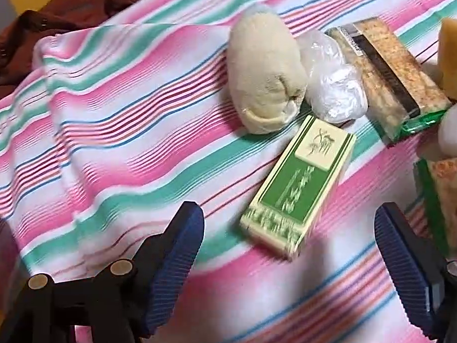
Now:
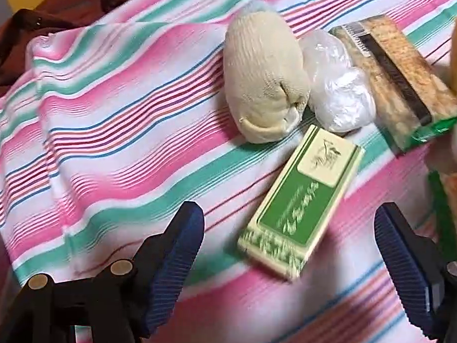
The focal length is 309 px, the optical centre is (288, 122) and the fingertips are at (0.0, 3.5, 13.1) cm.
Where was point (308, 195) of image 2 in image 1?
[305, 178]
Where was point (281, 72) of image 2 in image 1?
[281, 68]
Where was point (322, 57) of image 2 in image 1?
[318, 55]
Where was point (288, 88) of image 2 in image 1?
[287, 82]
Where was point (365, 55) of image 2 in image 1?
[358, 54]
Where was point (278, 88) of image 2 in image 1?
[278, 81]
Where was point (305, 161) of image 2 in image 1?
[302, 147]
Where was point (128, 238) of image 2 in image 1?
[137, 221]
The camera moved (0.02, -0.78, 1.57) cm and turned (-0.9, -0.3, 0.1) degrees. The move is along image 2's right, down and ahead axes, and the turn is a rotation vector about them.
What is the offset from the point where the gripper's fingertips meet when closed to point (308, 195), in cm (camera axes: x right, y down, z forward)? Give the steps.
Match in image 1: (305, 178)
Lens distortion: small
Corrected for the turn = (305, 178) rotated by (0.9, 0.3, -0.1) degrees = (307, 173)
Disparity in y = 173 - 195 = -22 px
Pixels from centre = 173 - 122 = 51 px
Depth = (focal length * move down - pixels from centre * move ahead) / disparity = (309 * (-0.78) - 51 * 1.57) / (-22) = (-241.02 - 80.07) / (-22) = -321.09 / (-22) = 14.6 cm
Right of the camera = (x - centre x) * depth / focal length = (308 - 288) * 14.6 / 309 = 0.9 cm
Down from the camera = (y - centre y) * depth / focal length = (195 - 122) * 14.6 / 309 = 3.4 cm
Offset = (right, down, depth) - fingertips = (0.9, 3.4, 14.6) - (0.0, 3.5, 13.1) = (0.9, -0.1, 1.5) cm
Between the fingers? maybe
